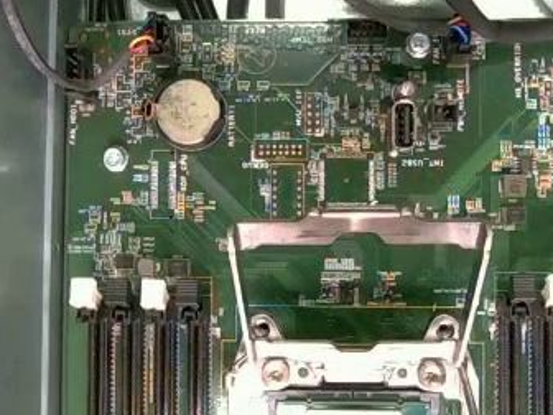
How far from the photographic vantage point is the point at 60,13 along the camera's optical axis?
8.06 inches

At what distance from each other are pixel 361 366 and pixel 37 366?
9.6 cm

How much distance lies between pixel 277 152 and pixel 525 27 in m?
0.083

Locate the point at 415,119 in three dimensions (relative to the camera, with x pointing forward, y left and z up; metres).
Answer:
(0.185, -0.040, 0.025)

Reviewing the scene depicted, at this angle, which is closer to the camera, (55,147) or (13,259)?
(13,259)

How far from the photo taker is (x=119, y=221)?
0.678 feet

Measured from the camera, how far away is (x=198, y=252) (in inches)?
8.04

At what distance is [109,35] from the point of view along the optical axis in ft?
0.684

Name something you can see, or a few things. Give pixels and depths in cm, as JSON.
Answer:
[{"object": "coin battery", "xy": [188, 112], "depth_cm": 19.9}, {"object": "cover", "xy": [356, 231], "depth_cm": 19.6}]

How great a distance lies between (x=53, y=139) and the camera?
0.203 meters

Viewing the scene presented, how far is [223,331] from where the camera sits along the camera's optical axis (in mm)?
203

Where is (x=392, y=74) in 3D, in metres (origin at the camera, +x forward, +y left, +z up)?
(0.200, -0.036, 0.041)

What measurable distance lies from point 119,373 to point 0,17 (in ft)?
0.352

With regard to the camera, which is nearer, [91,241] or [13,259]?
[13,259]

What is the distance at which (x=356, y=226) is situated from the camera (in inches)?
7.69

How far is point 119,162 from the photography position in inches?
8.08
